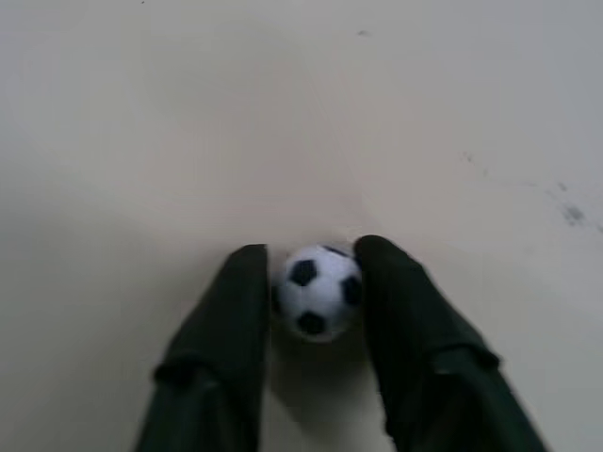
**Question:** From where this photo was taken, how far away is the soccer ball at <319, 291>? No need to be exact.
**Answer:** Approx. 8 cm

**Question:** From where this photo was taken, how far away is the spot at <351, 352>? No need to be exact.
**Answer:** Approx. 9 cm

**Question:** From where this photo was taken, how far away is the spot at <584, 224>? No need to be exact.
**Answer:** Approx. 12 cm

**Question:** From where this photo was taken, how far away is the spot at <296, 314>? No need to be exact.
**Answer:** Approx. 8 cm

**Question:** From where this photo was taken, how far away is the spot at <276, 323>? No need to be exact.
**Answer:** Approx. 9 cm

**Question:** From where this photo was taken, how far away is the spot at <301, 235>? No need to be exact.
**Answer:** Approx. 11 cm

